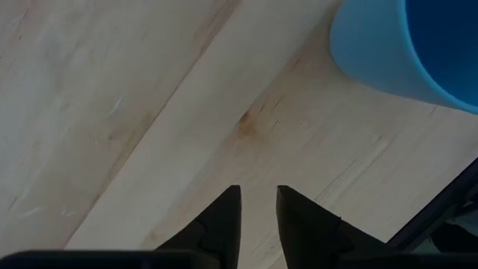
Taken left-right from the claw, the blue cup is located 10 cm right.
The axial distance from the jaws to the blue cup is 5 cm.
